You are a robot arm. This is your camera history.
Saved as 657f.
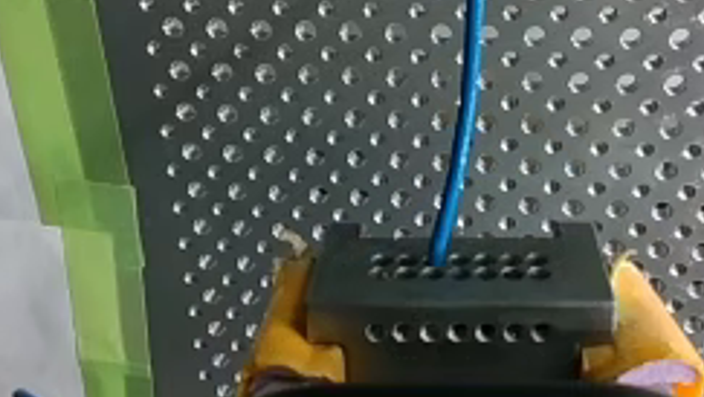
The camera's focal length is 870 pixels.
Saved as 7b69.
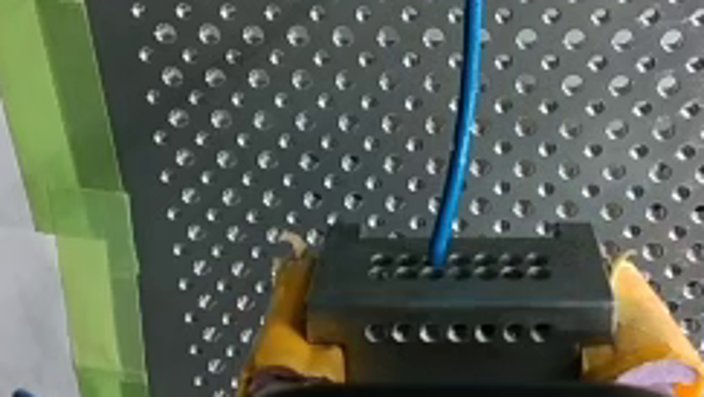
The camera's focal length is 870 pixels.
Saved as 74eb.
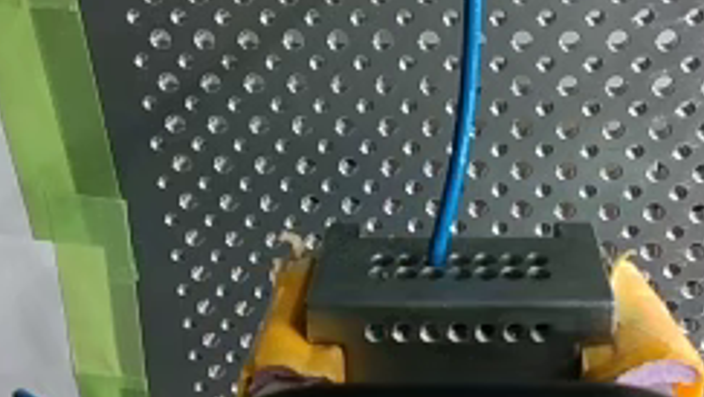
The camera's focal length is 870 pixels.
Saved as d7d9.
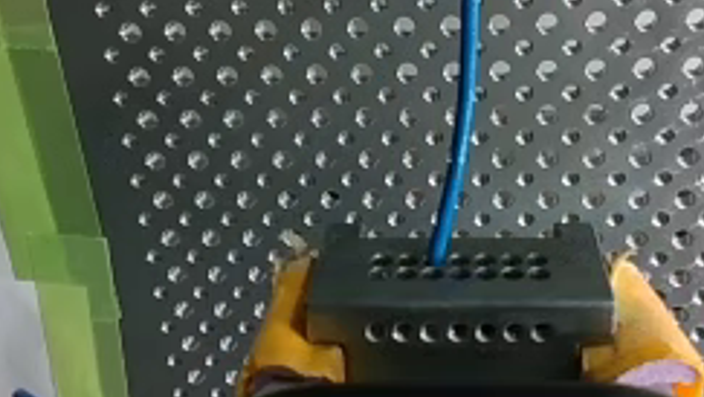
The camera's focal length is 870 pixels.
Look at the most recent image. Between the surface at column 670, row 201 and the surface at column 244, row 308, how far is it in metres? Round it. 0.21
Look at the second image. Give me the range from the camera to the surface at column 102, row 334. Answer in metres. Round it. 0.48
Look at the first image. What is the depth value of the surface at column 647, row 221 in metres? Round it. 0.39
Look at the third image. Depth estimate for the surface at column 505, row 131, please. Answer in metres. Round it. 0.38
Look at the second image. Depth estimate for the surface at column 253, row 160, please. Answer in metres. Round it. 0.41
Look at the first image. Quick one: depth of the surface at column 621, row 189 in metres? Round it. 0.38
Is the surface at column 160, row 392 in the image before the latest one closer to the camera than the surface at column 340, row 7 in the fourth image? No
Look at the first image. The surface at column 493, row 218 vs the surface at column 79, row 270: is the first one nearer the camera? Yes
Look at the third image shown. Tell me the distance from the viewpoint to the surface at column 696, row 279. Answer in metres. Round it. 0.39
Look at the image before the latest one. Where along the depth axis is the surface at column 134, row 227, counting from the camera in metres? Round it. 0.44
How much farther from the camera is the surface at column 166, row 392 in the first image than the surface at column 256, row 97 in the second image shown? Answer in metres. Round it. 0.09
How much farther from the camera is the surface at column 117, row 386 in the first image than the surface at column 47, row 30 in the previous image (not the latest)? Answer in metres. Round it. 0.09
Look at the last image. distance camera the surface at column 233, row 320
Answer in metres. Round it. 0.44
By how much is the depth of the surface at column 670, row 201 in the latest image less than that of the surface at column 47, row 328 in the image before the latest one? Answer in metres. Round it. 0.11
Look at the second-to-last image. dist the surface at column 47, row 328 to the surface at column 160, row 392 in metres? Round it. 0.07
